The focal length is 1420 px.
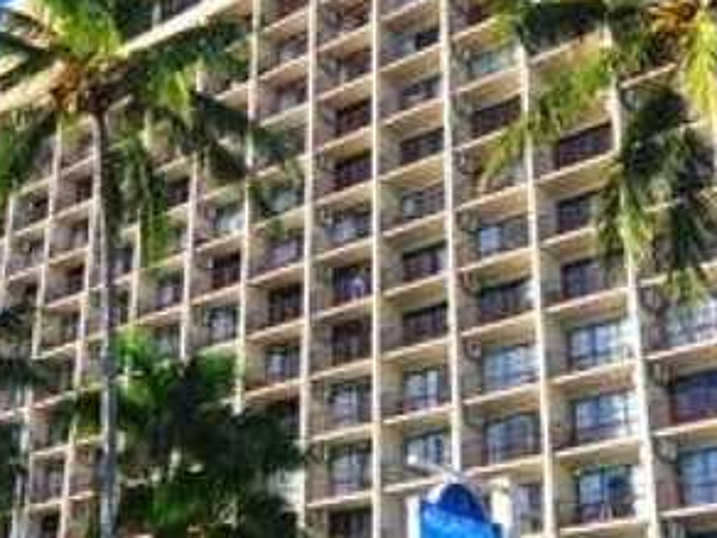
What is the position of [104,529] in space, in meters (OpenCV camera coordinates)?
(-5.61, 5.74, 31.33)

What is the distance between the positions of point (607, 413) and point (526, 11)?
2833 cm

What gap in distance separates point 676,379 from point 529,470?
641cm

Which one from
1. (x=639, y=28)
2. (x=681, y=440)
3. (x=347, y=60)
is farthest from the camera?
(x=347, y=60)

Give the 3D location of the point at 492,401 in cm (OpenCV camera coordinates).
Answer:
(510, 505, 5409)

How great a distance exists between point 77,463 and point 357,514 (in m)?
17.0

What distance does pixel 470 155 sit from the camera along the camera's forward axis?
59.6 meters

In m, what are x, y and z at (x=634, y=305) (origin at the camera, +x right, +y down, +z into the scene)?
(9.90, 1.32, 50.81)

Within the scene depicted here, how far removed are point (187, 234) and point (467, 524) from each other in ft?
151

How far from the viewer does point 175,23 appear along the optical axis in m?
76.0

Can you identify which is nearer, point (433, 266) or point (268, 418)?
point (268, 418)

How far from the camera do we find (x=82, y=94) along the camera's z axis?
109ft

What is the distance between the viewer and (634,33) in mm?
24598

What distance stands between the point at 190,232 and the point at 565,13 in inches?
1812

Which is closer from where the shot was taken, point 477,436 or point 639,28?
point 639,28

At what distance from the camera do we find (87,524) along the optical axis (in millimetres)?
65262

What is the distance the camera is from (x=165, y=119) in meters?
33.9

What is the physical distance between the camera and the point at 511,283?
56.4m

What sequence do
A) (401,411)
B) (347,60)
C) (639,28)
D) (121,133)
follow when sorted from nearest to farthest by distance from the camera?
1. (639,28)
2. (121,133)
3. (401,411)
4. (347,60)

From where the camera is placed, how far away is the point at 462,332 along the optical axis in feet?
183

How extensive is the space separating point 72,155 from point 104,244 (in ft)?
155

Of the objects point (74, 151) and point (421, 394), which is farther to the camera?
point (74, 151)

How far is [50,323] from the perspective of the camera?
2968 inches
